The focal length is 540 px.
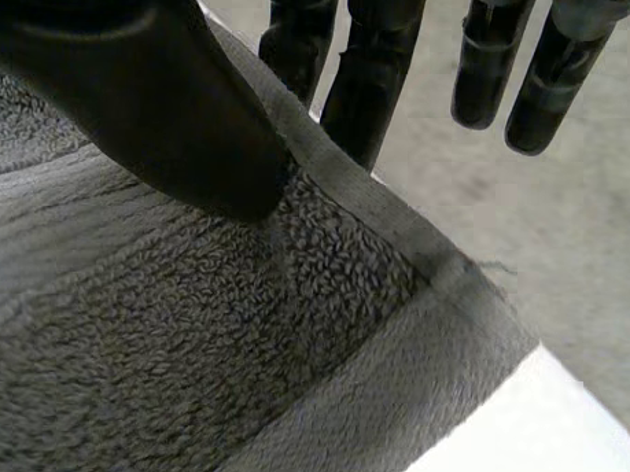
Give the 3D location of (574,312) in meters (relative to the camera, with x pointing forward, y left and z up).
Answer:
(0.562, -0.272, -0.080)

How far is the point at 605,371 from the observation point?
549mm

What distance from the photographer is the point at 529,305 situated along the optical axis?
0.58 m

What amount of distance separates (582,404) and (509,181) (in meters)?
0.24

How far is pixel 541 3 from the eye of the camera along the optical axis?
55.7cm

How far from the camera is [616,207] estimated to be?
53.4 centimetres

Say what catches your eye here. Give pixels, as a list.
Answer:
- towel [126,395]

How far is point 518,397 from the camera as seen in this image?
457 millimetres

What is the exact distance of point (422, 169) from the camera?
63.8cm

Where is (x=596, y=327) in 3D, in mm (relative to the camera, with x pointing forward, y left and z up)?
(552, -291, -94)

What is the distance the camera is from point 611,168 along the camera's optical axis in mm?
534

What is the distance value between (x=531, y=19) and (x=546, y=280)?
26.9 centimetres

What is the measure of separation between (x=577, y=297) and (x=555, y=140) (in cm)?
16.4

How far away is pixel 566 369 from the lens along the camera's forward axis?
0.57 metres

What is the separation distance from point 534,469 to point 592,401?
0.648 feet
